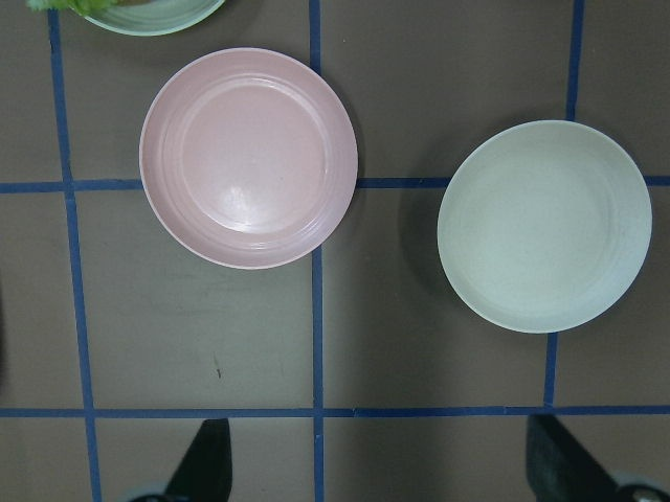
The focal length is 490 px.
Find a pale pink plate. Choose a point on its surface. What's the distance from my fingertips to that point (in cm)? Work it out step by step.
Where the fingertips would meet: pixel (375, 426), depth ≈ 16.0 cm
Pale pink plate: pixel (249, 157), depth ≈ 46.8 cm
Forward = object depth − fingertip depth = 46.8 − 16.0 = 30.8 cm
Right of the fingertips ≈ -9.7 cm
Down from the fingertips ≈ -15.0 cm
Straight-line distance = √(forward² + right² + down²) = √(30.8² + (-9.7)² + (-15.0)²) = 35.6 cm
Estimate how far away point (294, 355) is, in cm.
50.5
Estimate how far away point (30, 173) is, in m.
0.474
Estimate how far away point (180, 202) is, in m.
0.467
